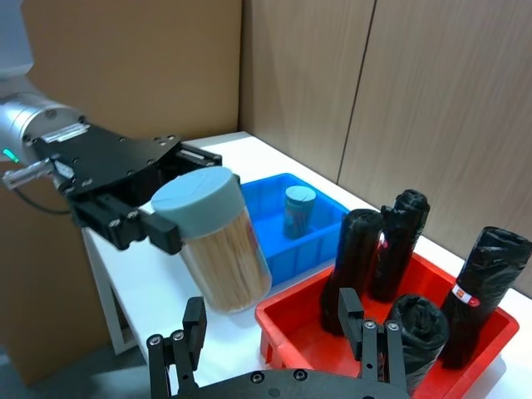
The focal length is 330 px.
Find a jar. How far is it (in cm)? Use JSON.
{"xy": [202, 201], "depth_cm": 16.5}
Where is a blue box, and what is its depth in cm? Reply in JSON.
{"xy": [288, 257], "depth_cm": 44.8}
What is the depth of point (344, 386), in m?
0.109
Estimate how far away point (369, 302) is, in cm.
44.8
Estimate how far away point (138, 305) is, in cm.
41.9
